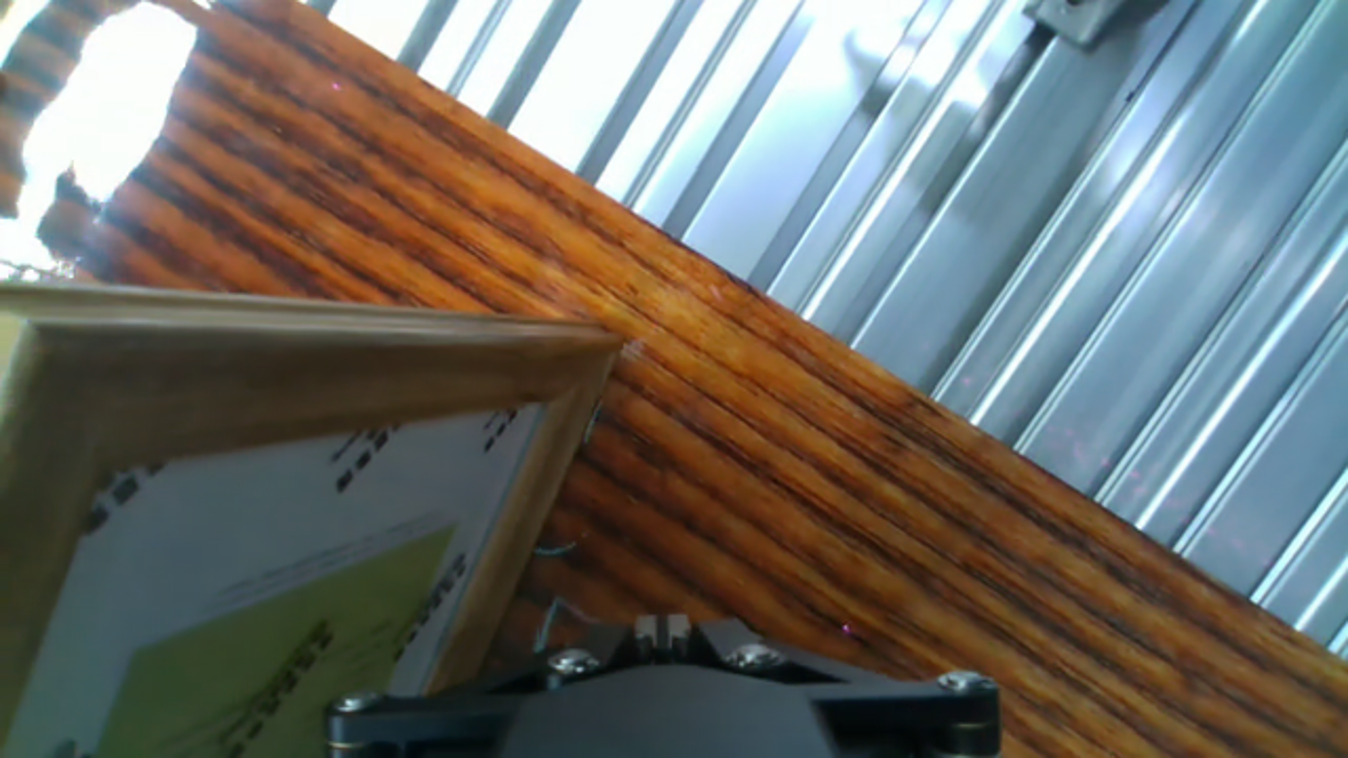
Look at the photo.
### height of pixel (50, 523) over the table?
239 millimeters

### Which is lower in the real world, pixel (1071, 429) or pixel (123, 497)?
pixel (1071, 429)

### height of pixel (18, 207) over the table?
0 millimeters

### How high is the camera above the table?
381 millimeters

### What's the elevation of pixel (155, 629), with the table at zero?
198 millimeters

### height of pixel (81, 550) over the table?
229 millimeters

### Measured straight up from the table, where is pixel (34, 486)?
245 millimeters

